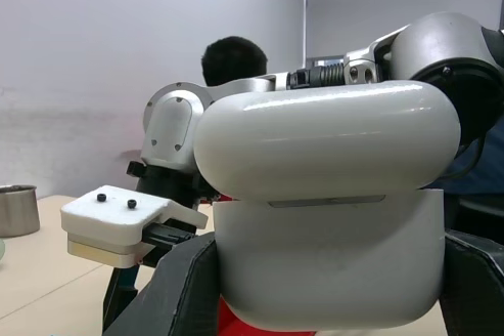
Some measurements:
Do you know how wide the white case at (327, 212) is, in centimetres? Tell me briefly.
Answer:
Edge to edge, the white case at (327, 212) spans 2.8 centimetres.
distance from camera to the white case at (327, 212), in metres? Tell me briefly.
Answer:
Seen from the camera, the white case at (327, 212) lies at a depth of 0.086 metres.
